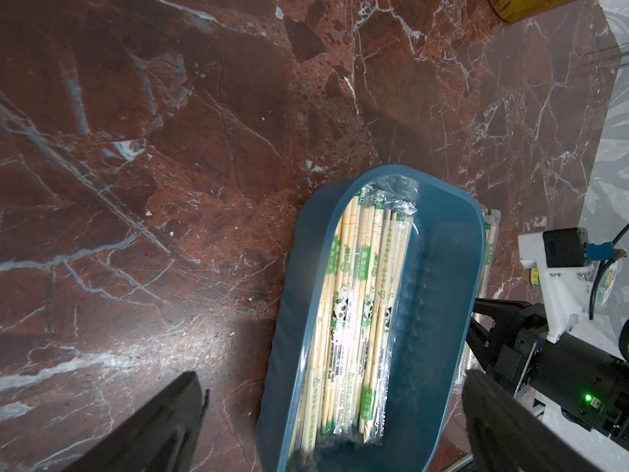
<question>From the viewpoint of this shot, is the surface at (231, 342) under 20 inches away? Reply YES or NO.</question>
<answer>YES.</answer>
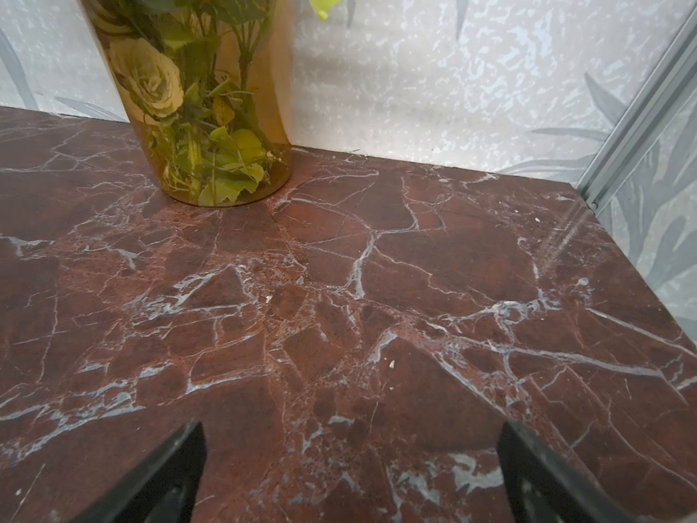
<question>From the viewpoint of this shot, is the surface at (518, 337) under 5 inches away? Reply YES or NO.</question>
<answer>NO.</answer>
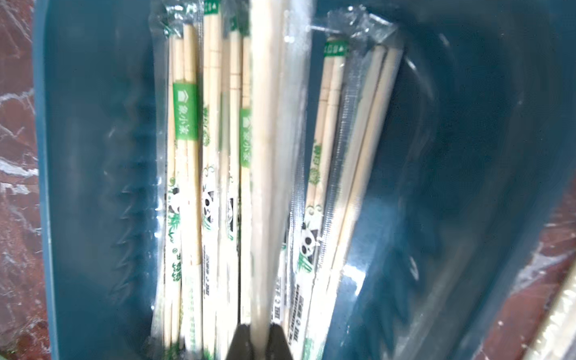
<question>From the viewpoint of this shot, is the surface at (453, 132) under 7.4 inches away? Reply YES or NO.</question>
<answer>YES.</answer>
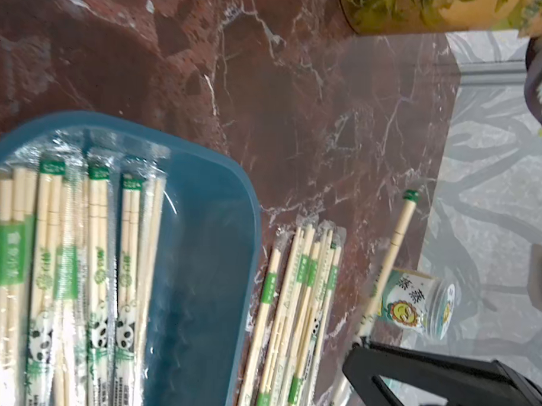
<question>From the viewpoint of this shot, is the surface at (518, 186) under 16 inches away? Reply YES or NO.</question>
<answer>NO.</answer>
